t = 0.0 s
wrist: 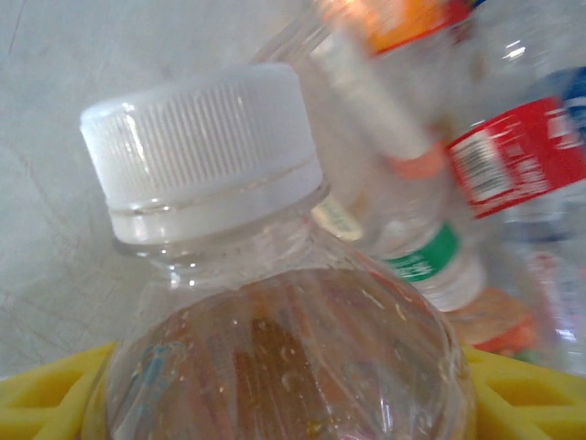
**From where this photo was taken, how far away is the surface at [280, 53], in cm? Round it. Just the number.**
19

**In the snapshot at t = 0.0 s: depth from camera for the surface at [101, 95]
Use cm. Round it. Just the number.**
15

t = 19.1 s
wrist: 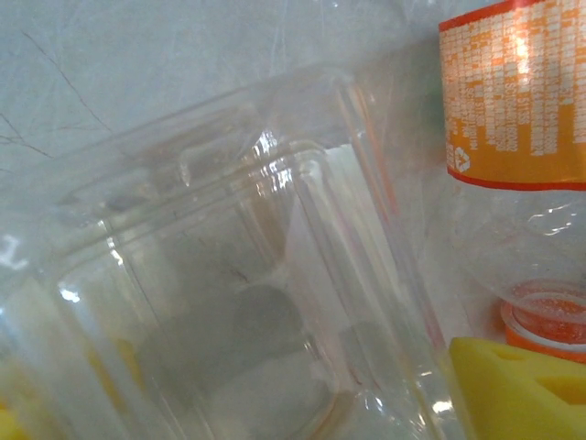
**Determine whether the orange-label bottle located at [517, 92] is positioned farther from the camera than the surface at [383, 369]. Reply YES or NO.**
NO

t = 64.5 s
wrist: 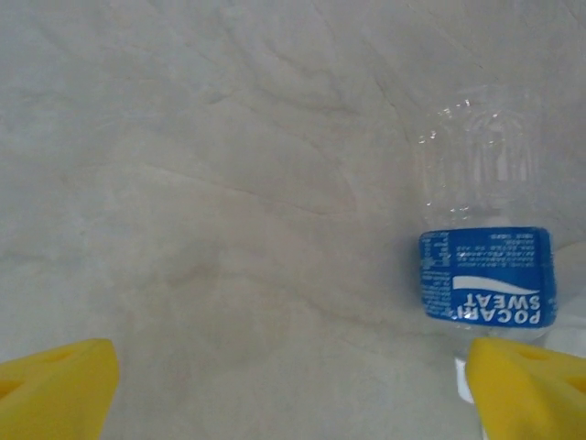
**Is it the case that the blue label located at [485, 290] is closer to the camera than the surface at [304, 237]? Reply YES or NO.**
YES

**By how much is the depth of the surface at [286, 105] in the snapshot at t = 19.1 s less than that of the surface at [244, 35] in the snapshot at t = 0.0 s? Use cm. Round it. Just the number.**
8

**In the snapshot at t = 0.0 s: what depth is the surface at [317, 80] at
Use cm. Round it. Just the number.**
20

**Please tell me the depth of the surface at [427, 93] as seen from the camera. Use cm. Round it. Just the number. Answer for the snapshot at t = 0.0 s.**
18

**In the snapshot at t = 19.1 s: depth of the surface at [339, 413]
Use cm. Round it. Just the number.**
11

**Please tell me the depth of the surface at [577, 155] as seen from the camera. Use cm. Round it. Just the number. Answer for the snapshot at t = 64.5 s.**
26

